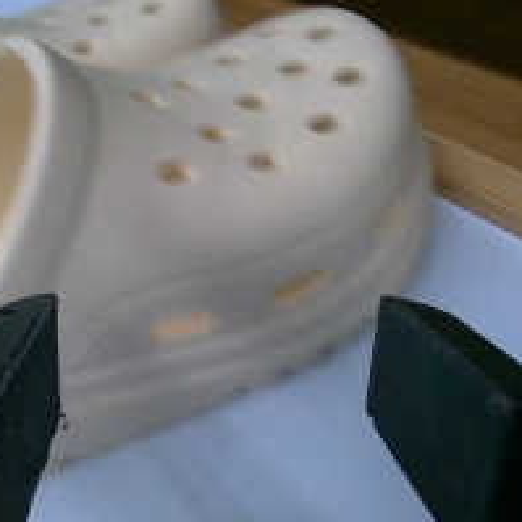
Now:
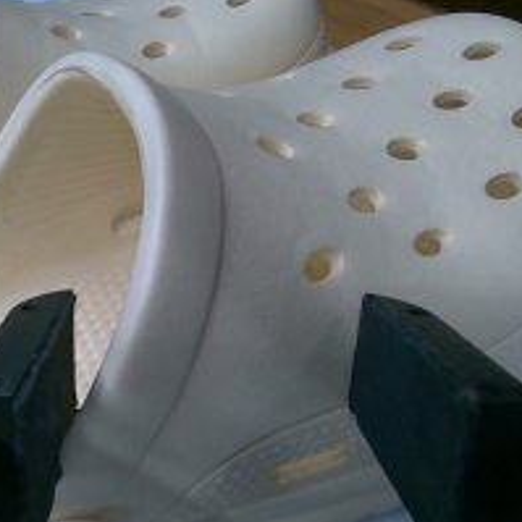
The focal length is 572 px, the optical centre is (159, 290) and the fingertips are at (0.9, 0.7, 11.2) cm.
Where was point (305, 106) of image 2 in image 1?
[180, 75]
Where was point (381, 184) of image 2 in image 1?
[230, 125]
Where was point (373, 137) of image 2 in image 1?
[229, 94]
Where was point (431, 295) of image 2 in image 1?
[262, 198]
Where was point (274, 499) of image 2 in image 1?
[157, 357]
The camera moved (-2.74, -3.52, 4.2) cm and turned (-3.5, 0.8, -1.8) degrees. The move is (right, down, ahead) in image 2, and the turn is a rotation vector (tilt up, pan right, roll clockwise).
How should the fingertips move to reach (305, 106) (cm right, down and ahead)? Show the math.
Match in image 1: (180, 75)
Lens distortion: small
Corrected for the turn = (180, 75) rotated by (3.5, -0.8, 1.8) degrees = (180, 35)
Disparity in x = 180 − 305 = -125 px
Pixels from centre = 180 − 159 = 21 px
Depth = (focal length × move right − pixels from centre × move ahead) ÷ disparity = (572 × (-2.74) − 21 × 4.2) ÷ (-125) = (-1567.28 − 88.2) ÷ (-125) = -1655.48 ÷ (-125) = 13.2 cm
Right of the camera = (x − centre x) × depth ÷ focal length = (305 − 159) × 13.2 ÷ 572 = 3.4 cm
Down from the camera = (y − centre y) × depth ÷ focal length = (106 − 290) × 13.2 ÷ 572 = -4.2 cm
From the fingertips = (right, down, depth) − fingertips = (3.4, -4.2, 13.2) − (0.9, 0.7, 11.2) = (2.5, -4.9, 2.0) cm
Between the fingers? no
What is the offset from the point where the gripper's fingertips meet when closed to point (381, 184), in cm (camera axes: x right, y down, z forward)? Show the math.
Match in image 1: (230, 125)
Lens distortion: small
Corrected for the turn = (230, 125) rotated by (3.5, -0.8, 1.8) degrees = (229, 89)
Disparity in x = 229 − 381 = -152 px
Pixels from centre = 229 − 159 = 70 px
Depth = (focal length × move right − pixels from centre × move ahead) ÷ disparity = (572 × (-2.74) − 70 × 4.2) ÷ (-152) = (-1567.28 − 294) ÷ (-152) = -1861.28 ÷ (-152) = 12.2 cm
Right of the camera = (x − centre x) × depth ÷ focal length = (381 − 159) × 12.2 ÷ 572 = 4.7 cm
Down from the camera = (y − centre y) × depth ÷ focal length = (184 − 290) × 12.2 ÷ 572 = -2.3 cm
From the fingertips = (right, down, depth) − fingertips = (4.7, -2.3, 12.2) − (0.9, 0.7, 11.2) = (3.8, -3.0, 1.0) cm
Between the fingers? no
